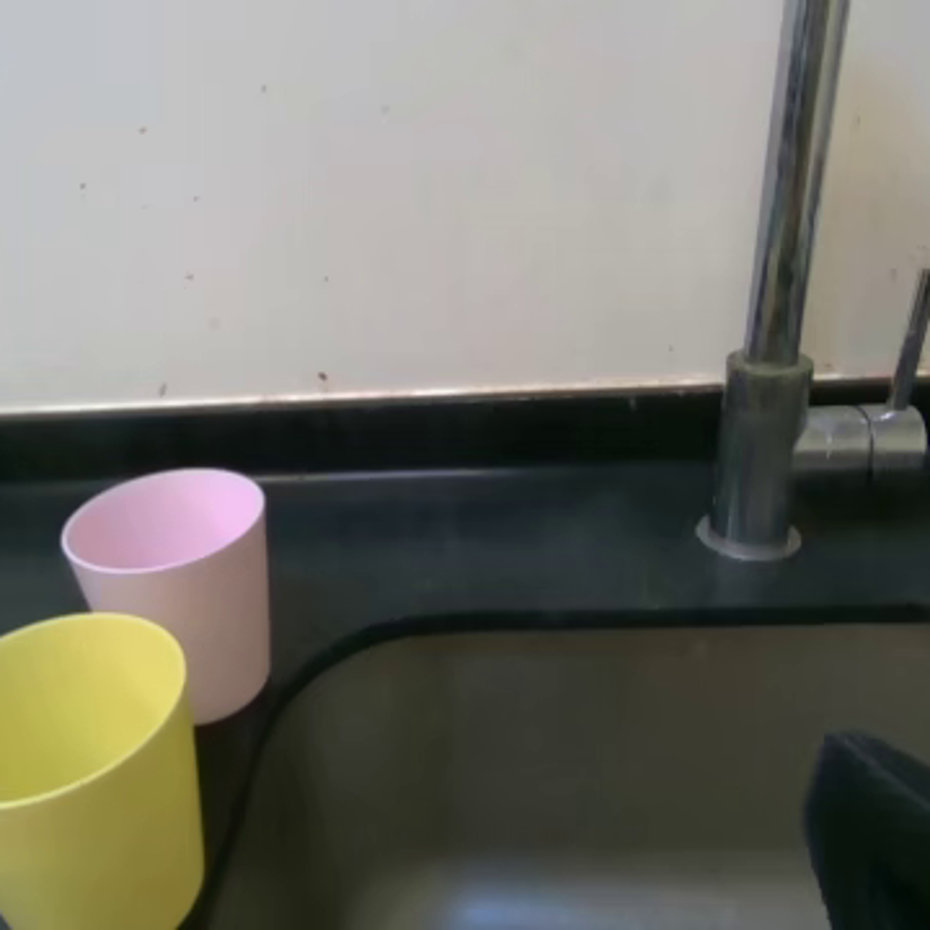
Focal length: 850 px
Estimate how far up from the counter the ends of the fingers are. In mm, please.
160 mm

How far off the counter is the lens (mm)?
234 mm

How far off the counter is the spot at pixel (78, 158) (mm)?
183 mm

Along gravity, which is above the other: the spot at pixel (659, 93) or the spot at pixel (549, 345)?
the spot at pixel (659, 93)

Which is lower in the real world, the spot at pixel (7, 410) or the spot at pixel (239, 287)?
the spot at pixel (7, 410)

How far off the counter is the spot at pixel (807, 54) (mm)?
209 mm

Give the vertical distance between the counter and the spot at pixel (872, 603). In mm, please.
0 mm

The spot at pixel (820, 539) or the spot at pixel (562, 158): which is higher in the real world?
the spot at pixel (562, 158)

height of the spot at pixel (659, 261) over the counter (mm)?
110 mm

